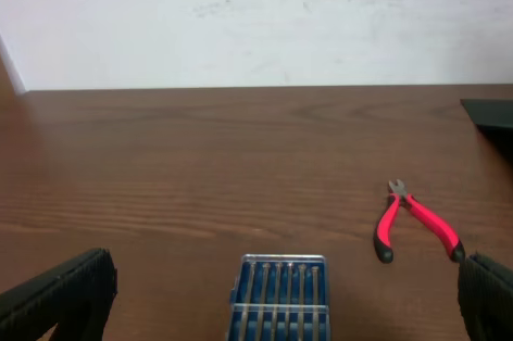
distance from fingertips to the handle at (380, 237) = 9.0 inches
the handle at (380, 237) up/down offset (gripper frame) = 5.2 inches down
